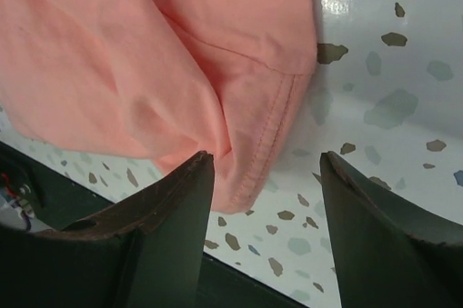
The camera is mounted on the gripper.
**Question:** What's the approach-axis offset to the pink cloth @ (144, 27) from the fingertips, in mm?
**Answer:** 69

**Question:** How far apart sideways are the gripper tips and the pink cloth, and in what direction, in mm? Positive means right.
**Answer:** -63

